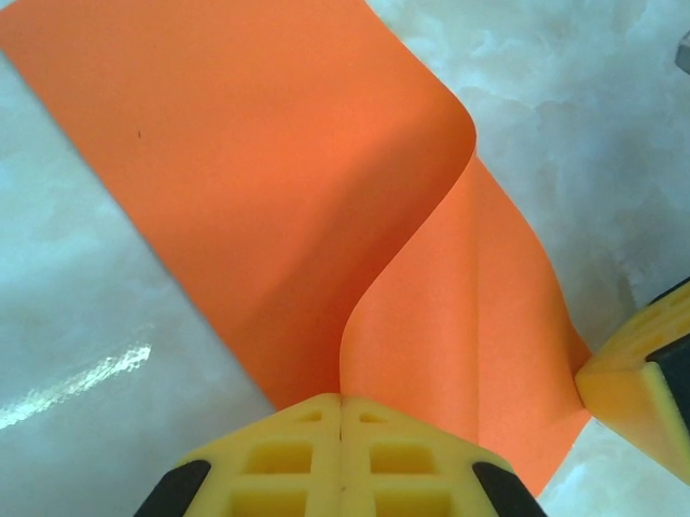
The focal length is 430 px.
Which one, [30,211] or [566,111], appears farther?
[566,111]

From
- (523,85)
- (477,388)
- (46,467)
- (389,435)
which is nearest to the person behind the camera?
(389,435)

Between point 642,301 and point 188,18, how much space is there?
0.587 ft

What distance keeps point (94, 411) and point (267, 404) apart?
41 millimetres

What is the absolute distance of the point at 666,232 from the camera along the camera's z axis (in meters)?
0.16

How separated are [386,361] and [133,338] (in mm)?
63

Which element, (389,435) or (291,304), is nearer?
(389,435)

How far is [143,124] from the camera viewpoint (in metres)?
0.11

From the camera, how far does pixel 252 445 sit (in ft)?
0.23

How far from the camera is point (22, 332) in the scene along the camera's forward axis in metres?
0.10

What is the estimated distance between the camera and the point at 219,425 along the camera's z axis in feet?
0.35

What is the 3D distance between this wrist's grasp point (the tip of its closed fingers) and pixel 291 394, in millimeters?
23

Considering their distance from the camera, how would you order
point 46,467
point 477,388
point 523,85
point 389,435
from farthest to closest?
point 523,85 > point 477,388 > point 46,467 > point 389,435

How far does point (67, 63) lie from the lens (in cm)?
10.5

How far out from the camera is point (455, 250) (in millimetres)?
117

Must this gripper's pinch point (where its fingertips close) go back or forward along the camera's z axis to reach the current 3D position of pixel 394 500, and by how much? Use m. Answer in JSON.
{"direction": "back", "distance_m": 0.036}

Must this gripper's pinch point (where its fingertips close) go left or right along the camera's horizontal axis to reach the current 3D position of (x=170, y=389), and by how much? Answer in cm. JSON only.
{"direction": "left", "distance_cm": 4.3}

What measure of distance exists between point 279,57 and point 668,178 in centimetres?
15.8

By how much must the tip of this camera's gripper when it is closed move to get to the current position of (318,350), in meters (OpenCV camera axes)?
(-0.006, -0.010, 0.022)

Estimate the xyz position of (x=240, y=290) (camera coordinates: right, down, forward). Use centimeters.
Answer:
(-2.5, 0.7, 11.1)

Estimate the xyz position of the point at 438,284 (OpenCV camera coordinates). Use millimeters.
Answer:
(27, 6, 113)

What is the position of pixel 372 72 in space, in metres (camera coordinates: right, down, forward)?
(0.011, -0.058, 0.130)

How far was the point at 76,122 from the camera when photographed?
10.5 centimetres

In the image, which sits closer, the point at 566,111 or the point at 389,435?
the point at 389,435

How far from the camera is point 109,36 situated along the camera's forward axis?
109mm

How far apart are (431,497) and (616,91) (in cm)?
17.4

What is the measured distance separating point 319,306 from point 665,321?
99 millimetres
